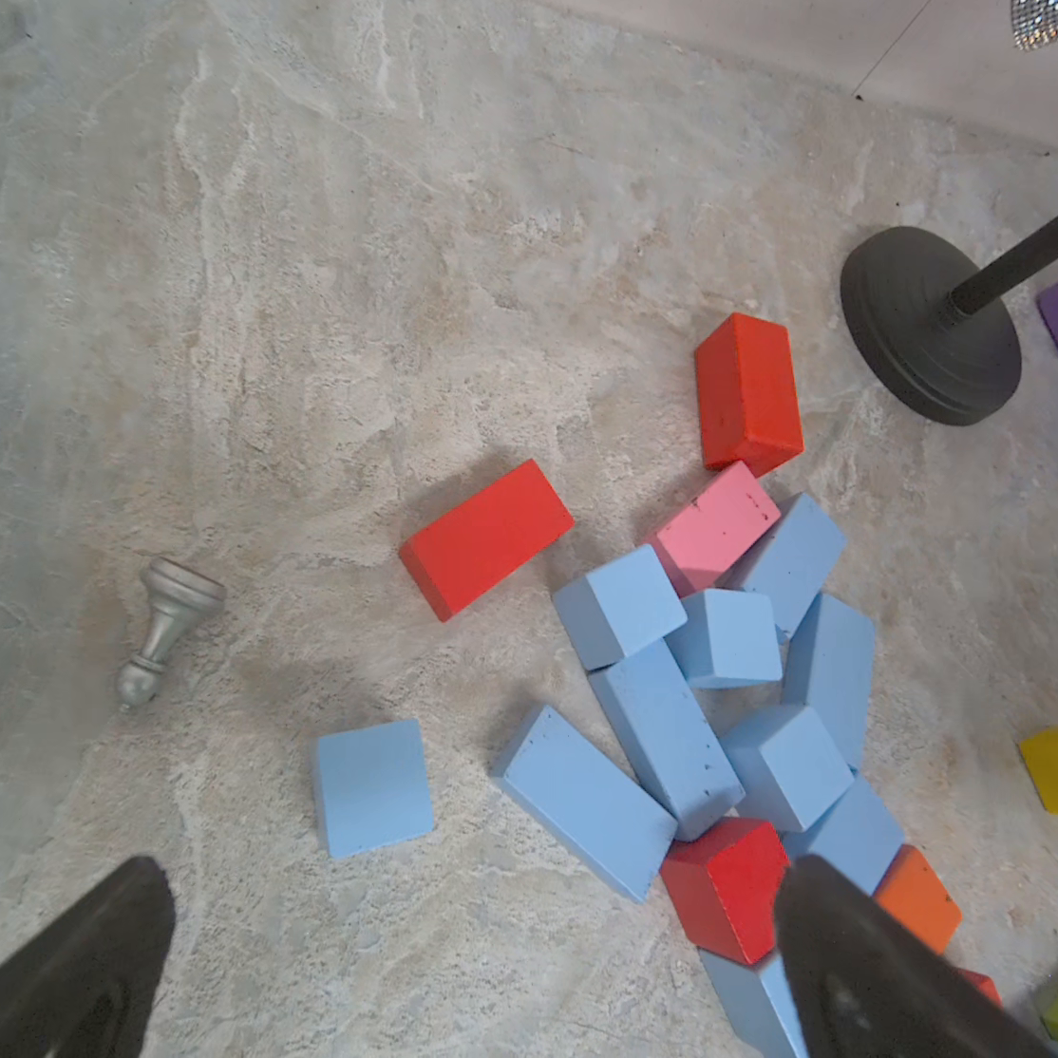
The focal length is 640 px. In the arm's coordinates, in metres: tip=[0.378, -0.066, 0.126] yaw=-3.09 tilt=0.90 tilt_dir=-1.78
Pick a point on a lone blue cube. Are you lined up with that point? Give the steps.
Lone blue cube: at (372, 787)
Where the gripper would land if lowered vertically: (380, 840)
Gap right in the picture ≈ -0.002 m
Gap up in the picture ≈ 0.012 m
Picture right, in the arm's axes = (cos(yaw), sin(yaw)) = (cos(-3.09), sin(-3.09)) = (-0.999, -0.052)
Picture up, in the arm's axes = (-sin(yaw), cos(yaw)) = (0.052, -0.999)
Move = gap right × picture right + gap up × picture up = -0.002 × (-0.999, -0.052) + 0.012 × (0.052, -0.999) = (0.003, -0.012) m
New position = tip + move = (0.378, -0.066) + (0.003, -0.012) = (0.381, -0.078) m
Length of the move = √(0.003² + (-0.012)²) = 0.012 m
Lined up (within 0.02 m)? 0.012 < 0.02, so yes
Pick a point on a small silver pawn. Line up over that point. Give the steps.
Small silver pawn: at (166, 641)
Where the gripper would land if lowered vertically: (380, 840)
Gap right in the picture ≈ -0.062 m
Gap up in the picture ≈ 0.049 m
Picture right, in the arm's axes = (cos(yaw), sin(yaw)) = (cos(-3.09), sin(-3.09)) = (-0.999, -0.052)
Picture up, in the arm's axes = (-sin(yaw), cos(yaw)) = (0.052, -0.999)
Move = gap right × picture right + gap up × picture up = -0.062 × (-0.999, -0.052) + 0.049 × (0.052, -0.999) = (0.064, -0.046) m
New position = tip + move = (0.378, -0.066) + (0.064, -0.046) = (0.442, -0.112) m
Length of the move = √(0.064² + (-0.046)²) = 0.079 m
Lined up before the move (within 0.02 m)? 0.079 ≥ 0.02, so no
